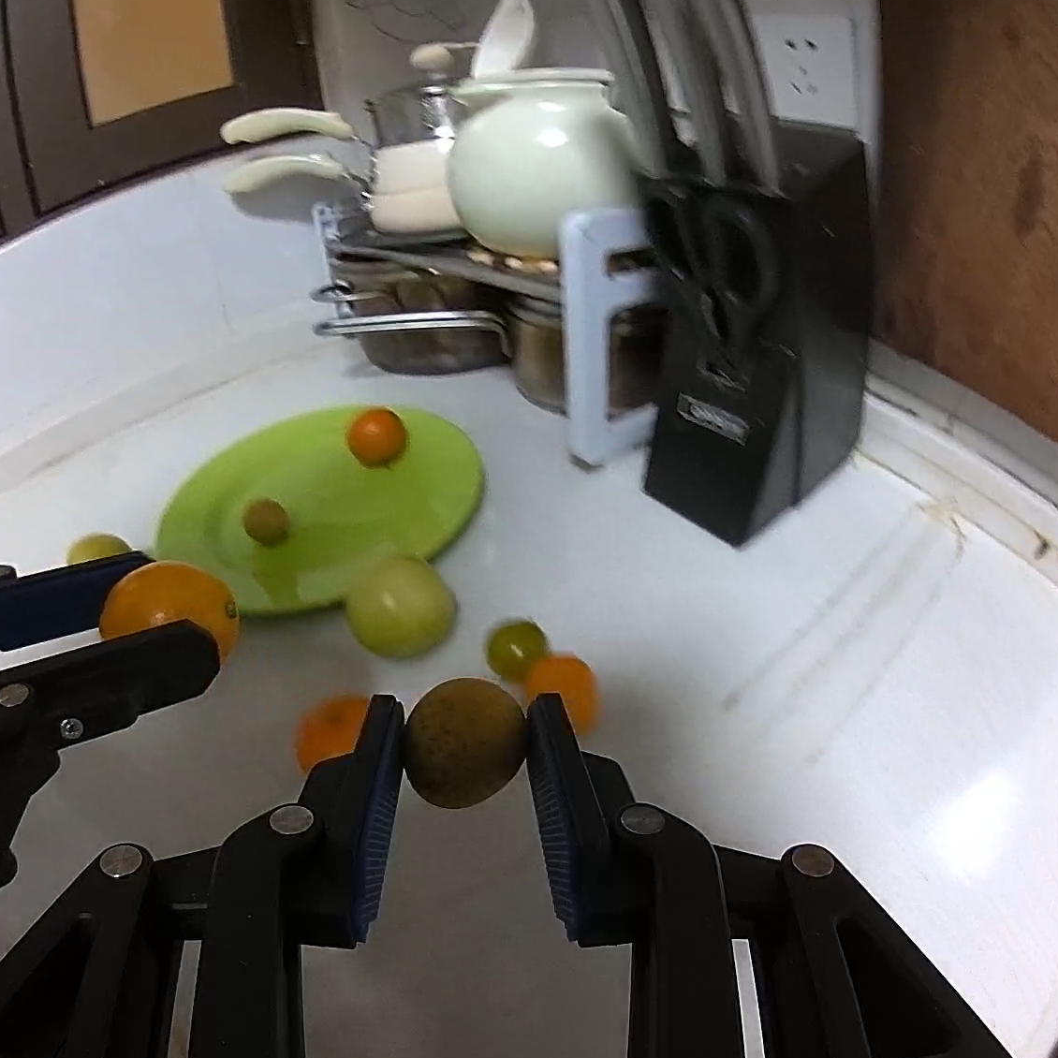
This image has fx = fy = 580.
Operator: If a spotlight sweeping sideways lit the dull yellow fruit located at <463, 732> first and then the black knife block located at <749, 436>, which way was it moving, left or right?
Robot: Right.
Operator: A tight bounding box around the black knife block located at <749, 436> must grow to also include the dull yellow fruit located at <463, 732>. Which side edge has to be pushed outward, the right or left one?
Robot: Left.
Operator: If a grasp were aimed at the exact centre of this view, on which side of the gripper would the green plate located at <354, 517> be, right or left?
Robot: Left.
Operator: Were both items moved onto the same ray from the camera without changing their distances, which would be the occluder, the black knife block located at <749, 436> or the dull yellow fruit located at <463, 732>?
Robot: The dull yellow fruit.
